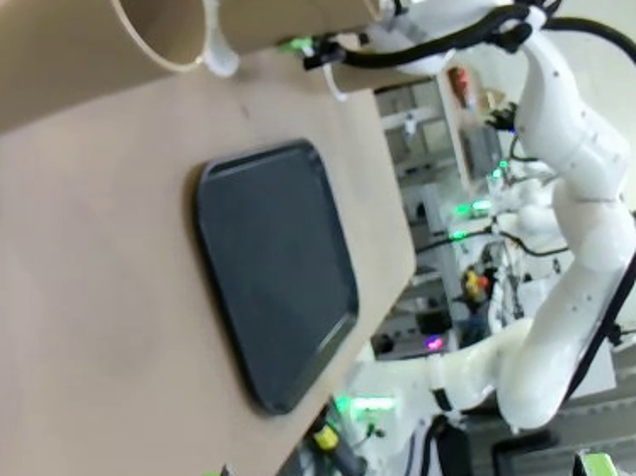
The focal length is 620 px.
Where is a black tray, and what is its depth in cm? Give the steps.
Location: (276, 250)
Edge pixels: (249, 155), (312, 384)
Apparent size = √((312 - 249)² + (384 - 155)²) = 238 px
Real size ≈ 26.4 cm
Distance from the camera = focal length × real size / apparent size = 620 × 26.4 / 238 = 68.8 cm
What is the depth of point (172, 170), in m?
0.529
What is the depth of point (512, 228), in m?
2.723
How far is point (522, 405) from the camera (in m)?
1.002
